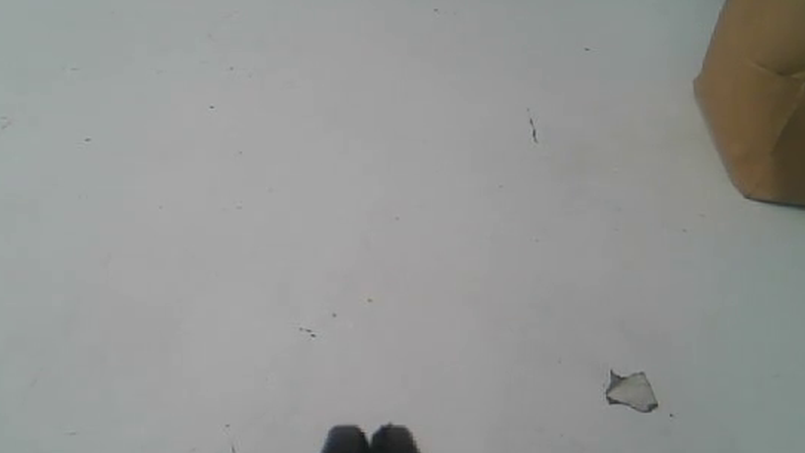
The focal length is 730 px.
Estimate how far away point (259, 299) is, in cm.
33.5
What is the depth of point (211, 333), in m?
0.32
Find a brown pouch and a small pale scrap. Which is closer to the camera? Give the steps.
Brown pouch: pixel (765, 86), depth: about 37.6 cm
Small pale scrap: pixel (630, 391), depth: about 30.2 cm
Compare the depths: 30.2 < 37.6
Answer: small pale scrap
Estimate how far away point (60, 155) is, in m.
0.42
